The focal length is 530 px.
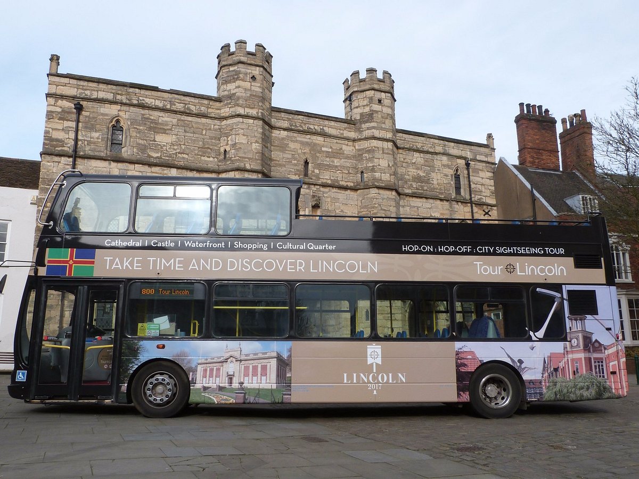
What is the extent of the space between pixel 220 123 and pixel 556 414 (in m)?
17.5

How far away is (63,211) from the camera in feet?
29.7

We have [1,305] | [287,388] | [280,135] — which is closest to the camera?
[287,388]

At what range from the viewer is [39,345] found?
8.73 metres

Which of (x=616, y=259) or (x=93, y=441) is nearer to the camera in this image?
(x=93, y=441)

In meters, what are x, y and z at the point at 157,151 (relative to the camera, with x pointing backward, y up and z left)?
(-21.56, 3.55, 6.58)

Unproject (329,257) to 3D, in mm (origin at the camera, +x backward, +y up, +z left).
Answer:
(-9211, -309, -171)

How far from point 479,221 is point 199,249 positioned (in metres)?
4.94

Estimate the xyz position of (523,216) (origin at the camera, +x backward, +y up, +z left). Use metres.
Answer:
(-28.16, 1.20, -10.82)

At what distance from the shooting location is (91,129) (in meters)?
20.7

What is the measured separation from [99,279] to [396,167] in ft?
61.6

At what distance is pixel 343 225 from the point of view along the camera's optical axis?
9.43 metres

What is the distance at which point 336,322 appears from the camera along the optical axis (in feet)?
29.7

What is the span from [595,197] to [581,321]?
38.1 feet

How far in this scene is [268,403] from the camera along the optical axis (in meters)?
8.74

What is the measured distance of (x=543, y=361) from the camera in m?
9.24

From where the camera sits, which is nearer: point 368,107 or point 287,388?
point 287,388

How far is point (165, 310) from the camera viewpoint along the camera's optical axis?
29.4 feet

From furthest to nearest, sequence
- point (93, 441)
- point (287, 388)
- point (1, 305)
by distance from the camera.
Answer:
point (1, 305), point (287, 388), point (93, 441)

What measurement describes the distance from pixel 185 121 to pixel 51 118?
5007 mm

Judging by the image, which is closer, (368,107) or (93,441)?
(93,441)

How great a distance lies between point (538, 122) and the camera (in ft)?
100

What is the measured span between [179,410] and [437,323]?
458 centimetres
